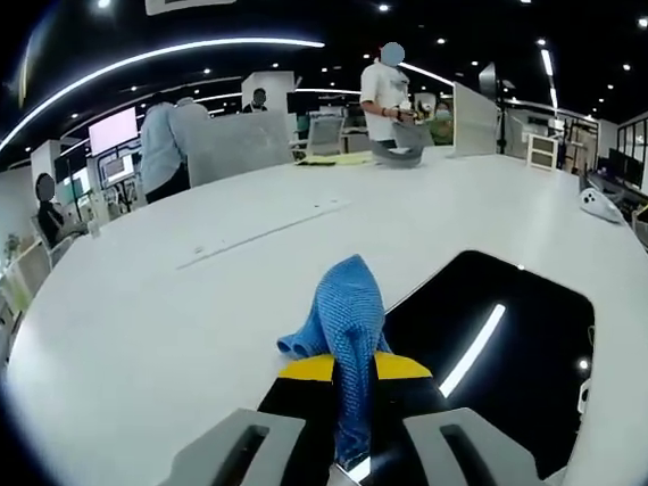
Operator: Find the real distance, not the image one, between the white table @ (173,301) and the blue cleaning cloth @ (348,312).
(1) 11.4 centimetres
(2) 30.3 centimetres
(3) 49.5 centimetres
(4) 18.6 centimetres
Robot: (4) 18.6 centimetres
Operator: Of the blue cleaning cloth @ (348,312) and the white table @ (173,301), which has the smaller depth?
(1) the blue cleaning cloth
(2) the white table
Robot: (1) the blue cleaning cloth
Operator: Find the real distance, not the image one, between point (209,79) and point (300,84).
(1) 66.7 centimetres
(2) 35.4 centimetres
(3) 125.5 centimetres
(4) 236.3 centimetres
Robot: (4) 236.3 centimetres
